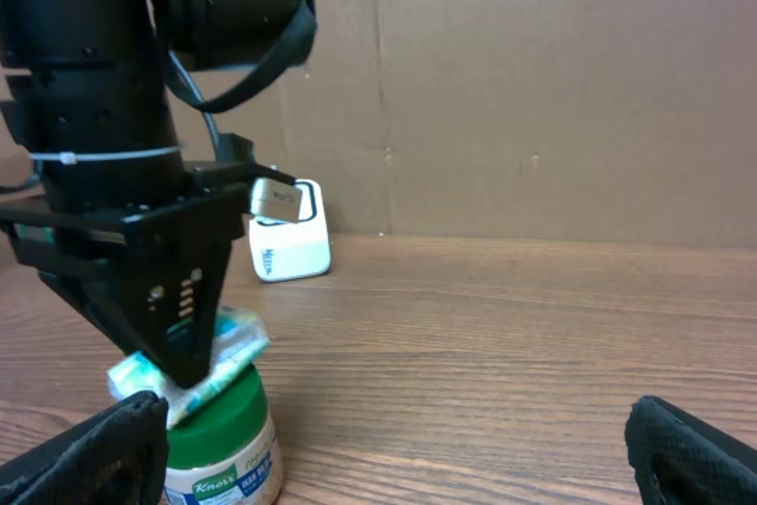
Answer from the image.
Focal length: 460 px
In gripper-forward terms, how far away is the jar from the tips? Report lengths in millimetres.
99 mm.
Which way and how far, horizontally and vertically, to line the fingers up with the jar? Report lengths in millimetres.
101 mm to the left, then 134 mm down.
